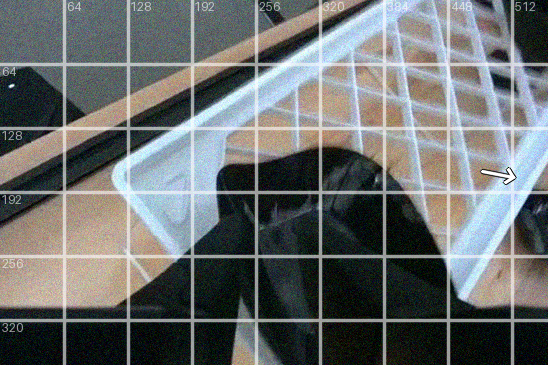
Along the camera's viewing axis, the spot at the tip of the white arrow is 22.2 centimetres out.
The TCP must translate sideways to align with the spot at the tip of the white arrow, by 15.4 centimetres right.
